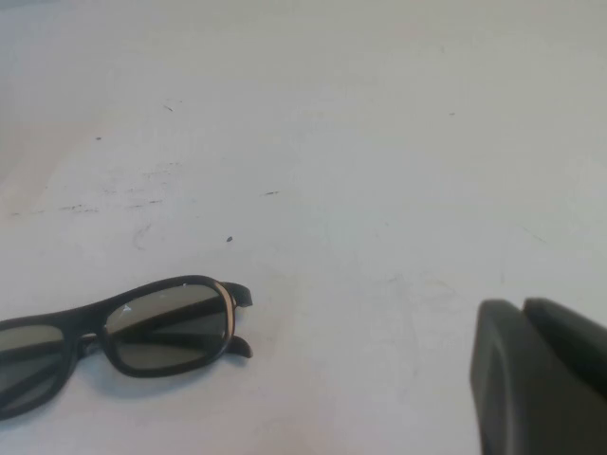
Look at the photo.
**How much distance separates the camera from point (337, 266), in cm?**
34.3 cm

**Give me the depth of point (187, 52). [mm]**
613 mm

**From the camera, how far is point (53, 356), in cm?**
30.1 cm

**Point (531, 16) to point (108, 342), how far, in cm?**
50.1 cm

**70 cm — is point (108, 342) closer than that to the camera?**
yes

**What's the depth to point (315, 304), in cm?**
32.3 cm

